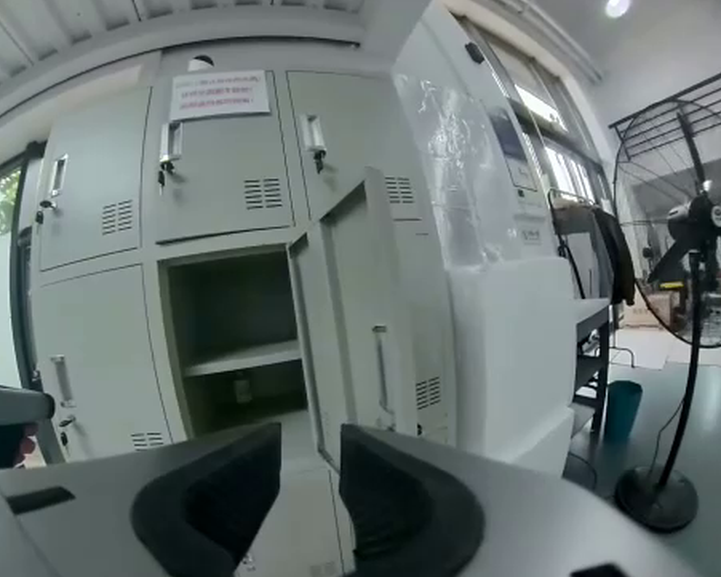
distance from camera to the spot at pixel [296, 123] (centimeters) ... 46.0
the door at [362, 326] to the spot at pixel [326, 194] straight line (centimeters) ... 30.7
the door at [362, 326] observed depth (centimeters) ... 28.2
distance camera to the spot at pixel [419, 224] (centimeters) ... 54.4
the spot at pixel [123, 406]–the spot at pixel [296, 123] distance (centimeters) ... 67.1
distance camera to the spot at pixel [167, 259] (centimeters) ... 34.5
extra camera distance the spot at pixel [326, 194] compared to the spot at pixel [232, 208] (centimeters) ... 7.5
